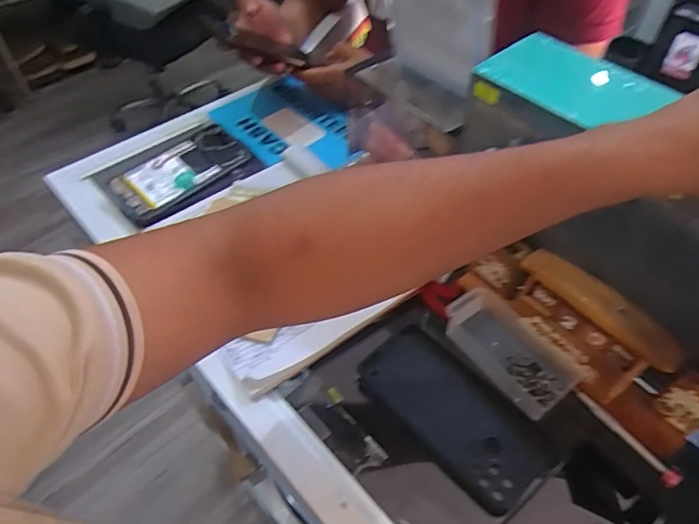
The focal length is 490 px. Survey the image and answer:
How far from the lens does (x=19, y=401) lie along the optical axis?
202mm

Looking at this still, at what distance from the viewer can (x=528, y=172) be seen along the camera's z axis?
260 mm

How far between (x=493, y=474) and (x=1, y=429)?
33.3 centimetres

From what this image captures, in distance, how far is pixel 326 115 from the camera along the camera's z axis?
0.668 metres

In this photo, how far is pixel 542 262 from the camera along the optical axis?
1.405 feet

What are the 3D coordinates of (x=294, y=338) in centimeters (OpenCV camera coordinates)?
(-5.1, 7.1, 45.6)

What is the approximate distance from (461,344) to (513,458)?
0.360ft

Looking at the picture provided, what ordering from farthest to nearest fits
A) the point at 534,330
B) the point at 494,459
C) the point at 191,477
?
the point at 191,477
the point at 534,330
the point at 494,459

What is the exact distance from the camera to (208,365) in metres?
0.412

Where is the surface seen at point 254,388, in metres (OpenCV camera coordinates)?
(-0.080, 0.108, 0.422)

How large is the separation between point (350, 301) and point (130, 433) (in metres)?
1.343

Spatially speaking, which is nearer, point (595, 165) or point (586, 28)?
point (595, 165)

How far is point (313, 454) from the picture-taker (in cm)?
40.3

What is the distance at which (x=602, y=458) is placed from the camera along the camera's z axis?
0.564 meters

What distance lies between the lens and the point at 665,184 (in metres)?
0.254

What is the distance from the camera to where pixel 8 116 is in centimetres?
196.8

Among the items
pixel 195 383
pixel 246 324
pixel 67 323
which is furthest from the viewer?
pixel 195 383

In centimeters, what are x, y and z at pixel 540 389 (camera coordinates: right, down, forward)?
(17.0, 11.4, 42.8)

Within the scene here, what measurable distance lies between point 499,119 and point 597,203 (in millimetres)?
161

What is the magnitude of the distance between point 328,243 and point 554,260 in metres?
0.249

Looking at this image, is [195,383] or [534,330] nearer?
[534,330]

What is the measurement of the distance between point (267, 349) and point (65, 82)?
2010mm

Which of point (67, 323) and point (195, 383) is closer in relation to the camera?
point (67, 323)
